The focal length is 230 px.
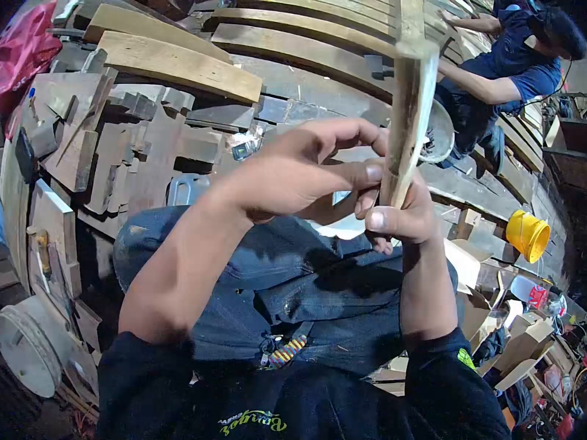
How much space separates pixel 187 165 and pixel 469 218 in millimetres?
1322

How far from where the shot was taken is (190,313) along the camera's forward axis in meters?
0.211

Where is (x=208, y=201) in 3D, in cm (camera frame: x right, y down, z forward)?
(-6.8, -1.5, 17.1)

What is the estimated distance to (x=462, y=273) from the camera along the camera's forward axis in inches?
21.49

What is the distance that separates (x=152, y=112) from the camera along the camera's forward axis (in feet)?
1.438

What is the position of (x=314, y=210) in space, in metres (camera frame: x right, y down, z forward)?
(0.020, -0.009, 0.219)

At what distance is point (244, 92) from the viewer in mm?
740

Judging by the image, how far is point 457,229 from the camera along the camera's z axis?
0.956 m

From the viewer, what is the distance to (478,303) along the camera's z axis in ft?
1.611

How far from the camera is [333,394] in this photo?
35.9 cm

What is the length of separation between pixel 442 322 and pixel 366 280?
0.537 ft

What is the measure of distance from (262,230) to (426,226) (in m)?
0.231

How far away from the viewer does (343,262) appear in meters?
0.403

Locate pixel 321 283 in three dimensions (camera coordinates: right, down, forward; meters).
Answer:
(0.051, 0.113, 0.393)

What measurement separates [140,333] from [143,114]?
47.8 centimetres

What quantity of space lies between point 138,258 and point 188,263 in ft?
0.320

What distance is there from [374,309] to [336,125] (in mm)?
320

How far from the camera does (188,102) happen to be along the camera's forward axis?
609 millimetres
